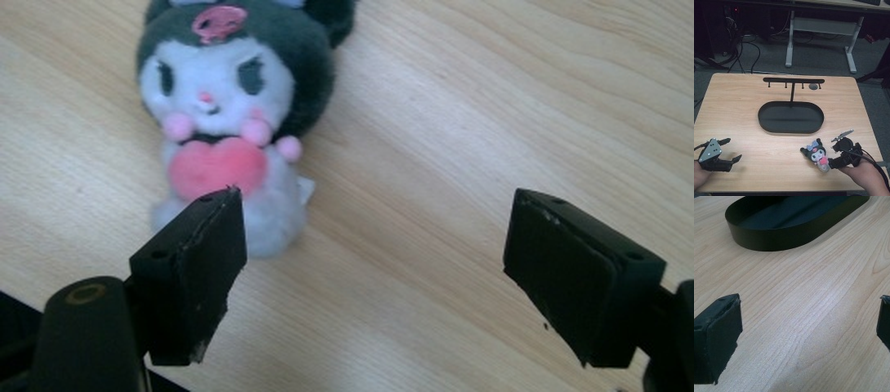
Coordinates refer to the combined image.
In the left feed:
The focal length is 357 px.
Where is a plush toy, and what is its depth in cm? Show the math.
Location: (233, 105)
Endpoints: (139, 90), (308, 130)
Size in the image = sqrt((308 - 139)**2 + (130 - 90)**2) = 174 px
Real size ~ 6.1 cm
Distance = focal length * real size / size in the image = 357 * 6.1 / 174 = 12.5 cm
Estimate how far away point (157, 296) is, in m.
0.064
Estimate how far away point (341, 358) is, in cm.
17.0
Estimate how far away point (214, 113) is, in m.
0.121
